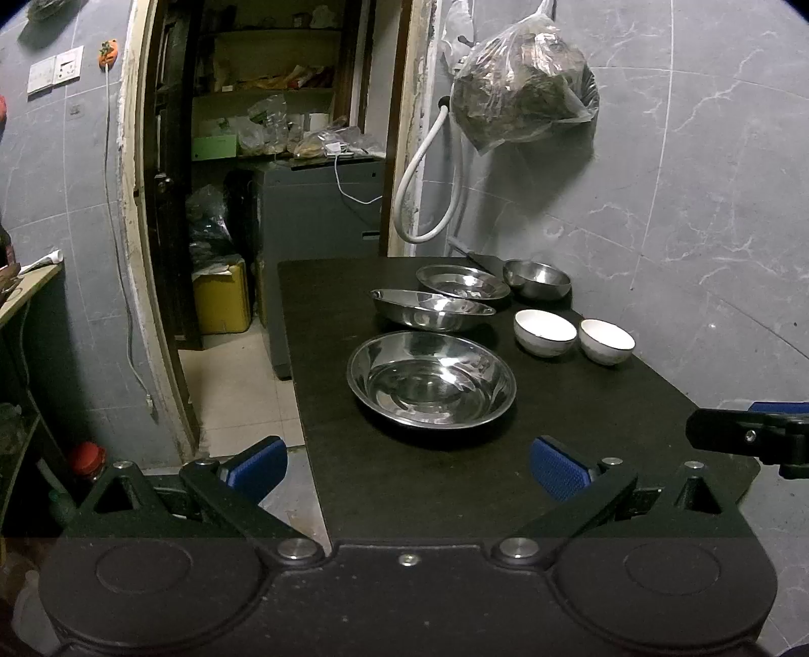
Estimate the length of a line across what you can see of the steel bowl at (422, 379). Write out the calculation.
Real size ≈ 16.4 cm
Edges: (347, 372), (516, 389)
Apparent size = √((516 − 347)² + (389 − 372)²) = 170 px
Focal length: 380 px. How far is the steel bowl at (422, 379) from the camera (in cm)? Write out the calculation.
Distance = focal length × real size ÷ apparent size = 380 × 16.4 ÷ 170 = 36.7 cm
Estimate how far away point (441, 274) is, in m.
0.665
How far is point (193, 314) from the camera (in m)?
1.643
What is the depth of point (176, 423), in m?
1.032
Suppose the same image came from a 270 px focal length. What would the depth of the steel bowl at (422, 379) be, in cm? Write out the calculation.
Distance = focal length × real size ÷ apparent size = 270 × 16.4 ÷ 170 = 26.0 cm
